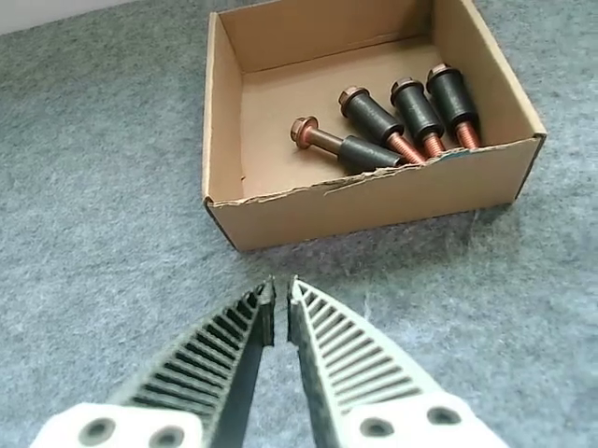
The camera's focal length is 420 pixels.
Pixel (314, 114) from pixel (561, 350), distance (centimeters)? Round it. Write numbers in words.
Nineteen centimetres.
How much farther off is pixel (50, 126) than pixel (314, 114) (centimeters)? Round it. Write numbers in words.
Six centimetres.
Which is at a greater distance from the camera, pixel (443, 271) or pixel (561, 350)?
Pixel (443, 271).
